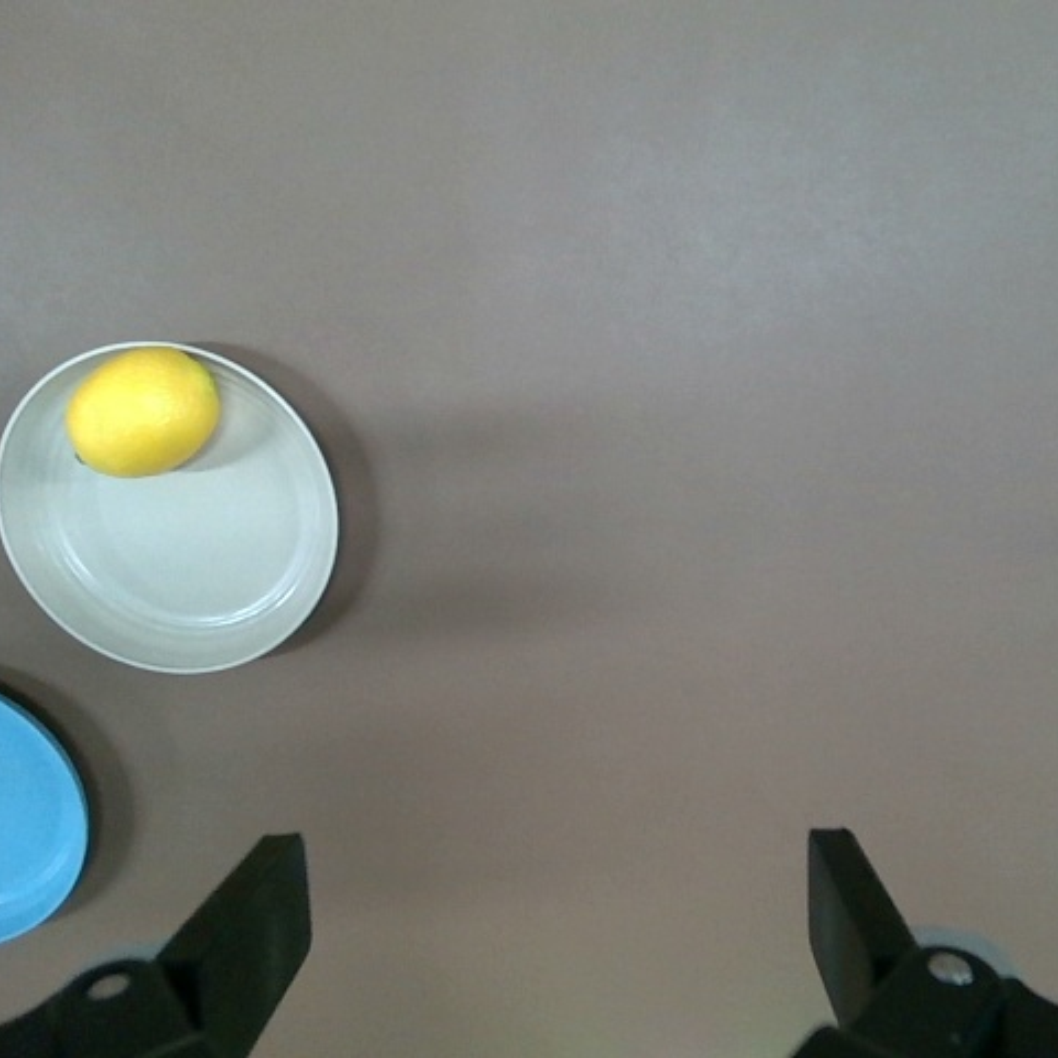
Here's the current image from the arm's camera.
the lemon_width (centimetres) ... 7.8
the plate near (192,567) breadth (centimetres) ... 20.0
Euclidean the plate near (192,567)–the lemon near (142,413) (centimetres) ... 11.3
